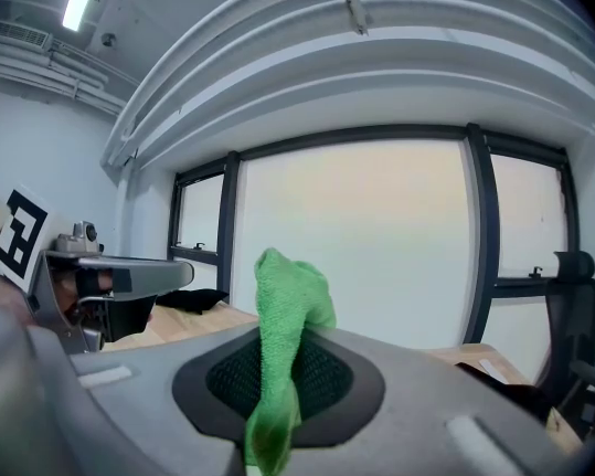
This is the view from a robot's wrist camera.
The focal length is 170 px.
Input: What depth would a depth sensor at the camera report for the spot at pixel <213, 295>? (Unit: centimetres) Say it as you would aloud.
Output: sixty-seven centimetres
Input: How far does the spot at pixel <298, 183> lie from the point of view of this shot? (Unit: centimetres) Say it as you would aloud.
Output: one hundred six centimetres
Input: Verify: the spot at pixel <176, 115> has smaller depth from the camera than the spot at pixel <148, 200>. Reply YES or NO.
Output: YES
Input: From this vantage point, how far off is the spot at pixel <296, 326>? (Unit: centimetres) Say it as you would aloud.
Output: eight centimetres
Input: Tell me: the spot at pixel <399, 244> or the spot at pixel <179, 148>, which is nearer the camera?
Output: the spot at pixel <399, 244>
